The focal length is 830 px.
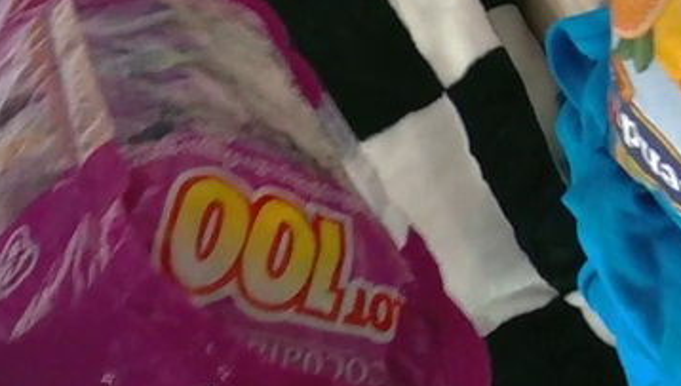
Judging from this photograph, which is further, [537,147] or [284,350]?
[537,147]

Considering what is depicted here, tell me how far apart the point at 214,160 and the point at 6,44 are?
6.4 cm

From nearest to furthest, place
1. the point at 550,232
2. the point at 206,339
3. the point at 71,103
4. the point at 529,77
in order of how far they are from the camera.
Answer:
the point at 206,339 < the point at 71,103 < the point at 550,232 < the point at 529,77

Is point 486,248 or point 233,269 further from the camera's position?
point 486,248

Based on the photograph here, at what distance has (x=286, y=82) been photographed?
0.464 ft

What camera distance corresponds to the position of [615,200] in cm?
34.6

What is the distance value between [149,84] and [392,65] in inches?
15.76

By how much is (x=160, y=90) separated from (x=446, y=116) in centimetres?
38.8

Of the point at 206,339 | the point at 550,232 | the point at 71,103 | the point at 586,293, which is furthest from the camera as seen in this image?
the point at 550,232

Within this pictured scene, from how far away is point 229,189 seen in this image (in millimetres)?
107

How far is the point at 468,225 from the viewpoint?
0.483 m

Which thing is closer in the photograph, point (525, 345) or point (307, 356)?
point (307, 356)

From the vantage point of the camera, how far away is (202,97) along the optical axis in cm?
12.4

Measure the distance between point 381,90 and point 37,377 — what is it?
425mm

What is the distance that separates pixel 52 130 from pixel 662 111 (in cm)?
18.6

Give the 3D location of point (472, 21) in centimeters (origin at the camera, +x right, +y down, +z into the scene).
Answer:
(7.3, -9.6, 49.5)

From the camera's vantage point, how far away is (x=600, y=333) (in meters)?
0.457

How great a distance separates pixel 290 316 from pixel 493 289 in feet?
1.270

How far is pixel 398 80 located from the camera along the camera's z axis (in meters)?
0.512

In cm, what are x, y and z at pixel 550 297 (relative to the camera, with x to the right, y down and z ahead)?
(11.4, 5.9, 46.9)

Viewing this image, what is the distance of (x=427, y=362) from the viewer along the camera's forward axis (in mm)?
112

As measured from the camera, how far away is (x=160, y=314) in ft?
0.314

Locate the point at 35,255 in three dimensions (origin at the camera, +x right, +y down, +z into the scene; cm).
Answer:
(-4.3, 0.9, 11.0)
